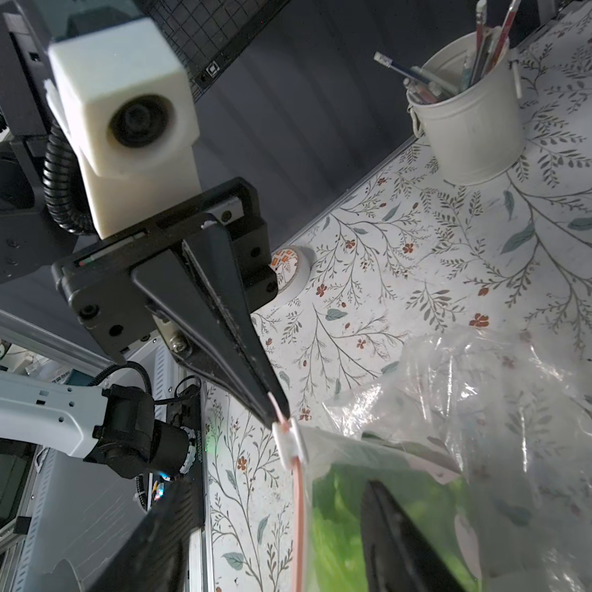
Q1. The white bucket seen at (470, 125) — how far ahead of the fingertips along the approach axis?
Options: 0.324 m | 0.571 m
A1. 0.324 m

Q2. Should you shift left or right to be lined up with the white bucket?
Options: right | left
A2. right

